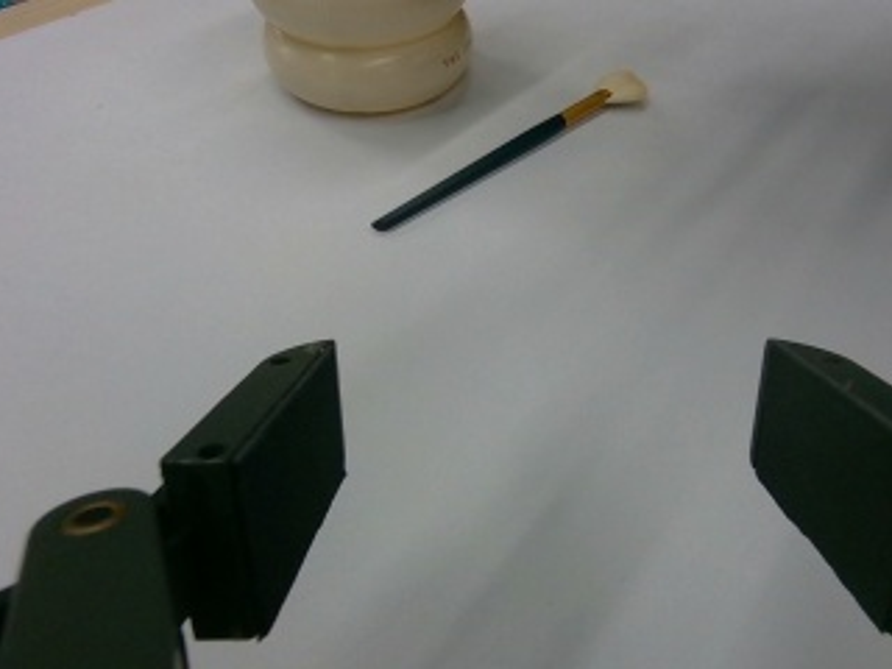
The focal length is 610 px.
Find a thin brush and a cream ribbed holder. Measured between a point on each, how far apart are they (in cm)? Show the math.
Thin brush: at (617, 90), depth ≈ 29.7 cm
Cream ribbed holder: at (369, 57), depth ≈ 26.2 cm
Gap in the image plane ≈ 11.5 cm
Depth gap = 29.7 - 26.2 = 3.5 cm
Straight-line distance = √(gap in the image plane² + depth gap²) = √(11.5² + 3.5²) = 12.0 cm
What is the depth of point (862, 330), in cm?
21.9
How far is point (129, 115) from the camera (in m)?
0.286
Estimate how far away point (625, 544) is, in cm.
16.4
